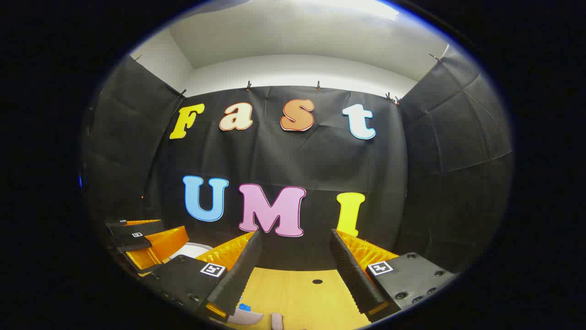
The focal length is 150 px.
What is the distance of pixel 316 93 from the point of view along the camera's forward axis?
0.74 metres

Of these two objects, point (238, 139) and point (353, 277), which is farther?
point (238, 139)

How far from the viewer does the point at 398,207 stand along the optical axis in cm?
62.7

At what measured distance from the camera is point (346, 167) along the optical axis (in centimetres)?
66.2

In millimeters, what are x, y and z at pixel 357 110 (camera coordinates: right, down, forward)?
(382, -437, 706)

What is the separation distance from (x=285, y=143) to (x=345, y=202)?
41.7 cm

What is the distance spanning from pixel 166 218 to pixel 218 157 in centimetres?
61.4

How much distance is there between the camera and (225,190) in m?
0.70

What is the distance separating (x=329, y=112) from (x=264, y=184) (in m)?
0.53

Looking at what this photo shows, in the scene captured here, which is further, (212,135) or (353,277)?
(212,135)

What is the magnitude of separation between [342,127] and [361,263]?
29.30 inches

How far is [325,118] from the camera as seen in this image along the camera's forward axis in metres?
0.70

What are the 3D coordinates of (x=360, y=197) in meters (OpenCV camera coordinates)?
(0.335, 0.095, 0.649)

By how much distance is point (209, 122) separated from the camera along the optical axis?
30.50 inches

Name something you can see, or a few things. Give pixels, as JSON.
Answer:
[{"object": "white bin", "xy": [192, 249]}]

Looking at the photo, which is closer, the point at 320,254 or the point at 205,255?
the point at 205,255

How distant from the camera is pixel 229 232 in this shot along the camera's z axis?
690 mm

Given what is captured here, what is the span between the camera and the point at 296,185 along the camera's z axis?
662mm
